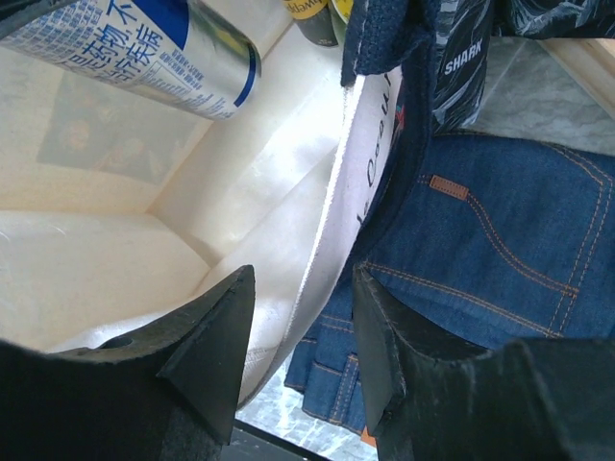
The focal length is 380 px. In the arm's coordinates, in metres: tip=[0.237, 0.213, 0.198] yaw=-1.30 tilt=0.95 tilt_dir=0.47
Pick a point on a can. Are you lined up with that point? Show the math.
Can: pixel (171, 52)
Going straight down, the gripper lands at: (364, 260)
Error right in the image ≈ -0.050 m
Error up in the image ≈ 0.090 m
Image right, in the arm's axes = (cos(yaw), sin(yaw)) = (cos(-1.30), sin(-1.30)) = (0.267, -0.964)
Image up, in the arm's axes = (-sin(yaw), cos(yaw)) = (0.964, 0.267)
Move = error right × image right + error up × image up = -0.050 × (0.267, -0.964) + 0.090 × (0.964, 0.267) = (0.073, 0.072) m
Target = tip + move = (0.237, 0.213) + (0.073, 0.072) = (0.310, 0.285) m
Length of the move = √(0.073² + 0.072²) = 0.103 m
Lined up (within 0.02 m)? 0.103 ≥ 0.02, so no
